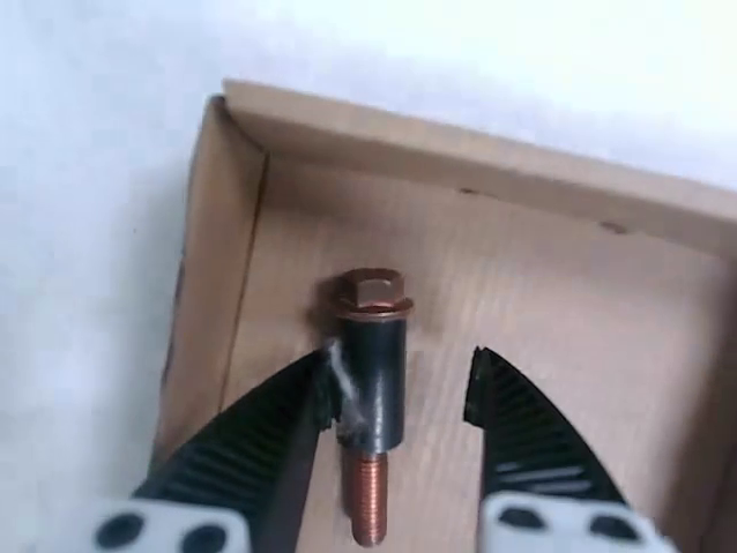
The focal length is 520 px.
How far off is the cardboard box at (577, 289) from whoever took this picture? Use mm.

145 millimetres

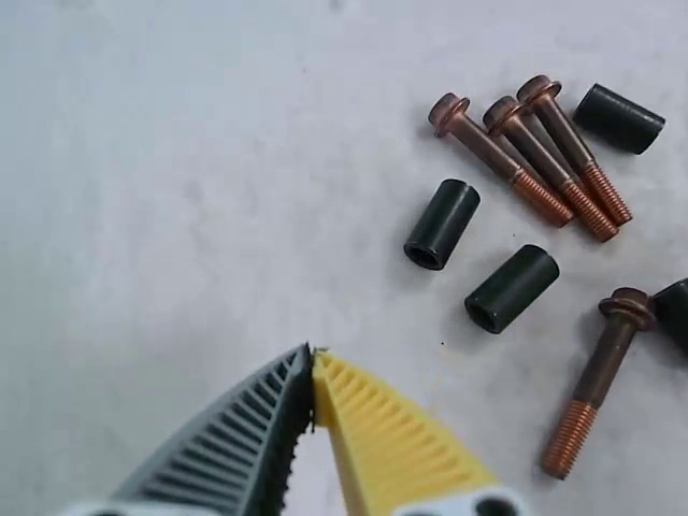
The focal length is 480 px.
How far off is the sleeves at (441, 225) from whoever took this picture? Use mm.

184 millimetres

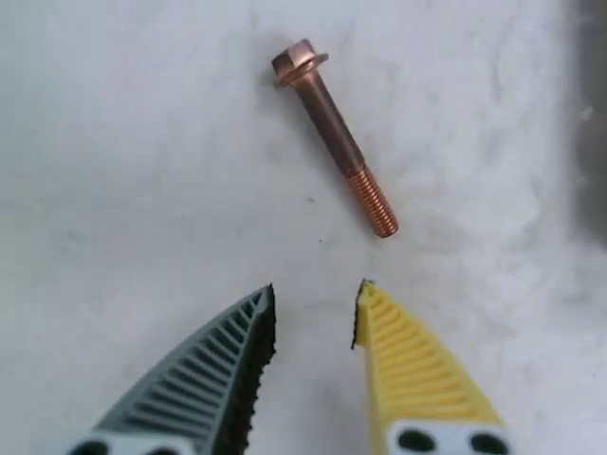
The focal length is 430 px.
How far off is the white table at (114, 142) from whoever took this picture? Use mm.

160 millimetres

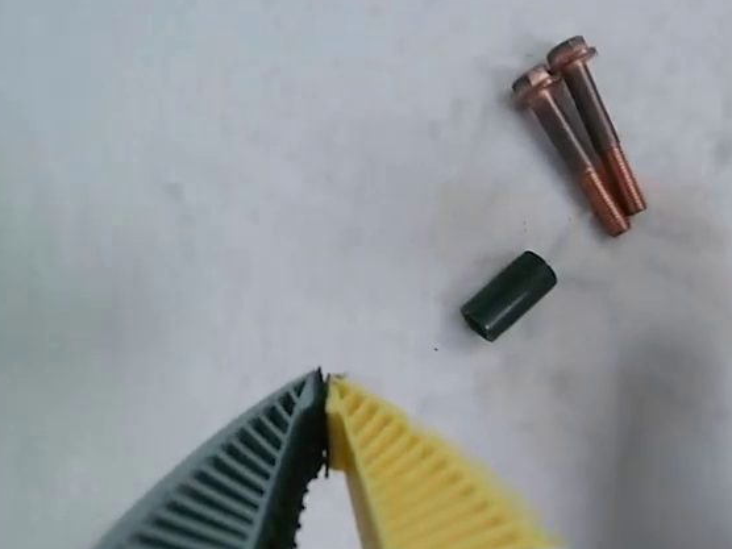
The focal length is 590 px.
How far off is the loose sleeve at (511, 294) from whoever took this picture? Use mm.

222 millimetres

